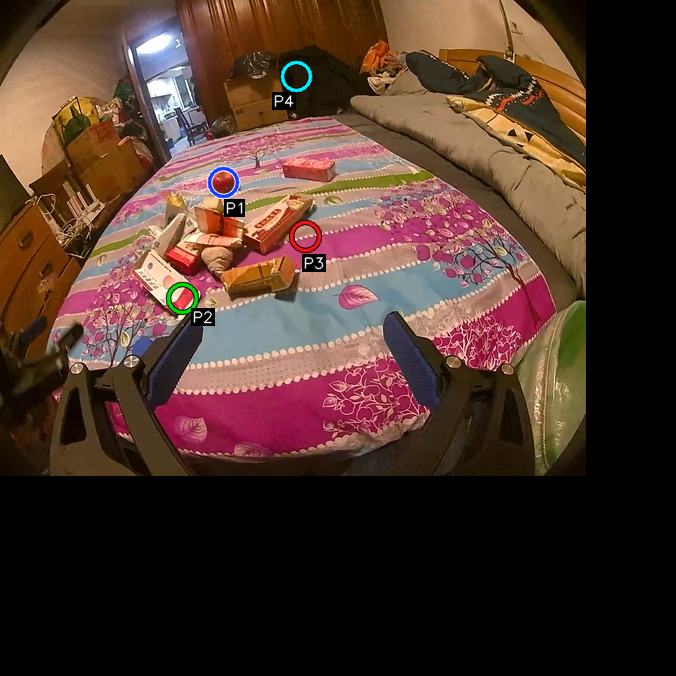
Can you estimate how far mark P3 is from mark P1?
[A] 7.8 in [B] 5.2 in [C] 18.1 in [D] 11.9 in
D

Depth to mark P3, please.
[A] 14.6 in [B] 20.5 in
A

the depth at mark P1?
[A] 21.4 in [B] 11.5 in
A

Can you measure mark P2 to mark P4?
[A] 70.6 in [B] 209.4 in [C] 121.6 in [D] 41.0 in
A

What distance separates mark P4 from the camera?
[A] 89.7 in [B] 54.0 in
B

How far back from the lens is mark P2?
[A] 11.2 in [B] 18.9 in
A

